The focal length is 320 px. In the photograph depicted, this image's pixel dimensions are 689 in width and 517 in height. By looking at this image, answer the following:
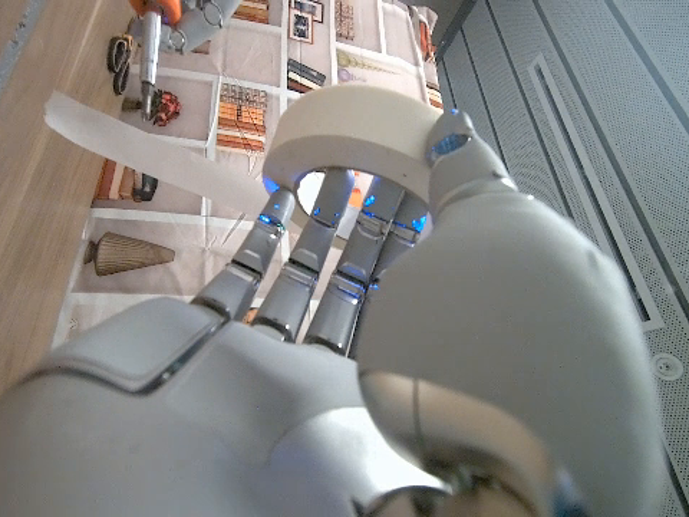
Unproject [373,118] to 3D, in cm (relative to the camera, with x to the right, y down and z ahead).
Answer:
(1.1, -4.8, 12.0)

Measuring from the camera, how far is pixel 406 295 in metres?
0.060

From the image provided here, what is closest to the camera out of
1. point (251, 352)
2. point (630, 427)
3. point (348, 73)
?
point (630, 427)

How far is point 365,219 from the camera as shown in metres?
0.138

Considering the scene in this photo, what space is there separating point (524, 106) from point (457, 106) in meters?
0.527

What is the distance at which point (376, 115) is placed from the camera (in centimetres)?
12.0

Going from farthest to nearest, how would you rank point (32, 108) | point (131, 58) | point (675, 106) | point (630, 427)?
point (675, 106) → point (131, 58) → point (32, 108) → point (630, 427)

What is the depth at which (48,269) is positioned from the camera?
44.0 cm

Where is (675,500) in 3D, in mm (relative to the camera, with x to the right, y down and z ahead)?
(972, 659, 947)

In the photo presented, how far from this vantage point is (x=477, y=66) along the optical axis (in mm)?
1961

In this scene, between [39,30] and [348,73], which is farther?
[348,73]

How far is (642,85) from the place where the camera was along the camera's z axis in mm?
1174

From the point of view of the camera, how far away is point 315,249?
136mm

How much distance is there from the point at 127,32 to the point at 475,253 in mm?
897

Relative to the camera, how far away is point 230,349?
0.215 ft

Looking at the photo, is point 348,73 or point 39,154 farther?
point 348,73

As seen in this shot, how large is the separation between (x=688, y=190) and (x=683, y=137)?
0.161m

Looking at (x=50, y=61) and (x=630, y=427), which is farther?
(x=50, y=61)

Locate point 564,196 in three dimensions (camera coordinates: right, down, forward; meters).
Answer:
(0.918, -0.239, 1.368)

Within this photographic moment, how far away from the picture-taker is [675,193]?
105.4 cm

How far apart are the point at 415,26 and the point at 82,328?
123.3 centimetres

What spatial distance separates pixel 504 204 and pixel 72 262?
0.647 m

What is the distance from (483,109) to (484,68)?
0.236m
